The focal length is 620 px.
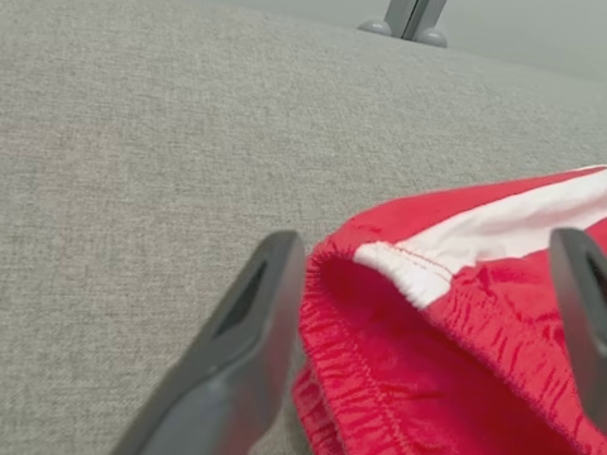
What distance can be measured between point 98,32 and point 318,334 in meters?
0.20

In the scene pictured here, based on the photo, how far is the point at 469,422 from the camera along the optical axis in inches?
5.94

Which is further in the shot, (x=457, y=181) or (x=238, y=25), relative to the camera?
(x=238, y=25)

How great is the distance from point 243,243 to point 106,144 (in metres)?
0.06

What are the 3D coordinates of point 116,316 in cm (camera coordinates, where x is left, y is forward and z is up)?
(5.0, 18.8, -2.5)

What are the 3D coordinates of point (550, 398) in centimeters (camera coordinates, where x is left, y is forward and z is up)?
(-5.6, 13.5, -4.0)

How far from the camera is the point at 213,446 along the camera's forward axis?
74mm

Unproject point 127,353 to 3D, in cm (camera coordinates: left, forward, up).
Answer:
(4.6, 18.1, -3.4)

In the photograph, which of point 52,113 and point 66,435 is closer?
point 66,435

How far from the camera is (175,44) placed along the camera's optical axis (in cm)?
30.1

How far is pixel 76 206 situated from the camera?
0.700 ft

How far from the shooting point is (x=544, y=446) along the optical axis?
14.6cm

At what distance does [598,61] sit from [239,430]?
80.3 cm

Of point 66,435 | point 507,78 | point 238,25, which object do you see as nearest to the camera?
point 66,435

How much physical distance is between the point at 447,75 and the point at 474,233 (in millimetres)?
196

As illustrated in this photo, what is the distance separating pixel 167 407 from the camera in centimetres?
7.7

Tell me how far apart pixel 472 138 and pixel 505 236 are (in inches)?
4.62

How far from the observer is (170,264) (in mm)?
204

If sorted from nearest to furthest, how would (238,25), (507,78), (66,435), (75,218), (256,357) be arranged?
(256,357) → (66,435) → (75,218) → (238,25) → (507,78)

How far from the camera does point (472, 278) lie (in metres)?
0.16

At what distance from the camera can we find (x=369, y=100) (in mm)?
306

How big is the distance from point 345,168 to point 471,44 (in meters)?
0.53

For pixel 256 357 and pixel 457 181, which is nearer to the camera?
pixel 256 357
